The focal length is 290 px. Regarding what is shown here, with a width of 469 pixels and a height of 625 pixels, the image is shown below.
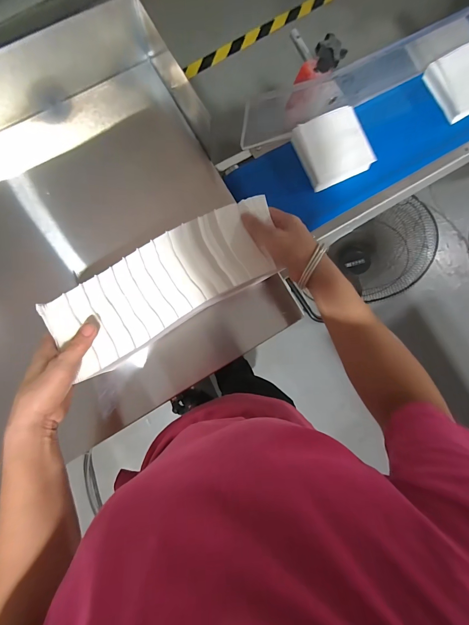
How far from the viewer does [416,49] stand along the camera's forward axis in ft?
1.594

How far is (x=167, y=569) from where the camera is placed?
173 mm

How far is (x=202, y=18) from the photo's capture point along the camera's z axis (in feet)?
4.358

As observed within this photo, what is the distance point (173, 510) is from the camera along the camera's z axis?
20.1 cm

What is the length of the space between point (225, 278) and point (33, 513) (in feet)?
1.054

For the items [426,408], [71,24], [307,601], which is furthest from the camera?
[71,24]

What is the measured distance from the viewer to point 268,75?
4.776 ft

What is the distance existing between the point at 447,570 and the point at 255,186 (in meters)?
0.502

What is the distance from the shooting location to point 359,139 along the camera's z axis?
48.3 cm

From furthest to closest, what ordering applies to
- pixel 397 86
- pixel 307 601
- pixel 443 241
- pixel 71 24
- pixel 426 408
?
pixel 443 241 > pixel 397 86 > pixel 71 24 > pixel 426 408 > pixel 307 601

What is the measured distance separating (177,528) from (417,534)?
0.461ft

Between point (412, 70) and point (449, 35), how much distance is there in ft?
0.226

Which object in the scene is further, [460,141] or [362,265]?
[362,265]

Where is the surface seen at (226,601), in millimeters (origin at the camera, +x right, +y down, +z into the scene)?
(-4, 151, 154)

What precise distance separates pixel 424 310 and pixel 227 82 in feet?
4.874

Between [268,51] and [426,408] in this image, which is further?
[268,51]

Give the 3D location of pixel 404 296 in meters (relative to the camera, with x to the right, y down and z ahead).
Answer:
(0.804, -0.074, 1.394)

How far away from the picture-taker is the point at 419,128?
548 mm

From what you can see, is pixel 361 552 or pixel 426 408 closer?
pixel 361 552

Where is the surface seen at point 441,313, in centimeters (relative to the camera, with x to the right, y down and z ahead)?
(98.9, 0.4, 140.6)

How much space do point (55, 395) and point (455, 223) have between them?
1.794m

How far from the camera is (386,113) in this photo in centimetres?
53.8

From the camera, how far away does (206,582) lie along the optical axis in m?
0.163
